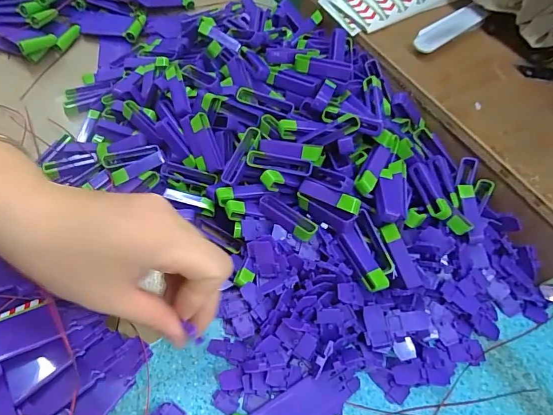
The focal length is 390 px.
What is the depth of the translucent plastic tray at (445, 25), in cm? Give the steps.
Edge pixels: (414, 47), (483, 9)
True size ≈ 7.3 cm
Apparent size = √((483 − 414)² + (47 − 9)²) = 79 px
Depth = focal length × true size ÷ apparent size = 390 × 7.3 ÷ 79 = 36.0 cm
